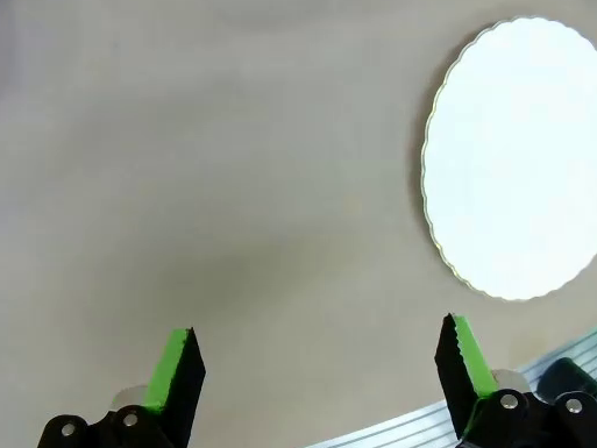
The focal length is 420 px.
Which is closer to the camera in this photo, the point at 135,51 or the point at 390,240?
the point at 135,51

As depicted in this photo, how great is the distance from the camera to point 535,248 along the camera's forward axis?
1.009ft

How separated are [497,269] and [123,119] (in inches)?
11.32

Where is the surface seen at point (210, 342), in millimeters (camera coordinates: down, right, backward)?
(86, -63, -291)

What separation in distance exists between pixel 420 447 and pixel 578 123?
503 millimetres

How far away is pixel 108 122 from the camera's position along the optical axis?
23.9 centimetres

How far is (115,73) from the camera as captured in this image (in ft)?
0.761

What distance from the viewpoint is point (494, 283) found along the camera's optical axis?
30.3cm

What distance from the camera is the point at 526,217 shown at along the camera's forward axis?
0.300 meters

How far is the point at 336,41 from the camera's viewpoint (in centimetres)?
25.0

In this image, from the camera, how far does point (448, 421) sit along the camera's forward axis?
558 mm

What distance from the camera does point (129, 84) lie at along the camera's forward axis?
0.772 ft

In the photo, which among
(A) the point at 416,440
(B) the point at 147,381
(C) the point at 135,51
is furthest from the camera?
(A) the point at 416,440

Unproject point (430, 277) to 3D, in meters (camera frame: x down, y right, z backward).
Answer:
(0.040, 0.099, -0.308)

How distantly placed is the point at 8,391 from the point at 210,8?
33.3cm

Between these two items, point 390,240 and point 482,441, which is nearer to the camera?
point 482,441

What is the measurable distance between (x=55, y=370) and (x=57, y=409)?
0.135ft

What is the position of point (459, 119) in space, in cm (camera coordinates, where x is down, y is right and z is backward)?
(-7.0, 10.9, -26.6)

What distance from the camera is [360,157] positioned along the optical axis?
273mm

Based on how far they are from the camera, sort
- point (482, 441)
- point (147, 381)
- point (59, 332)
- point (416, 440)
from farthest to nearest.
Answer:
point (416, 440) → point (147, 381) → point (59, 332) → point (482, 441)

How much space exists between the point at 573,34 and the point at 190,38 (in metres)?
0.286

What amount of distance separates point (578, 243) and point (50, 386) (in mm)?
458

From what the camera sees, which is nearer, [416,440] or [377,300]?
[377,300]
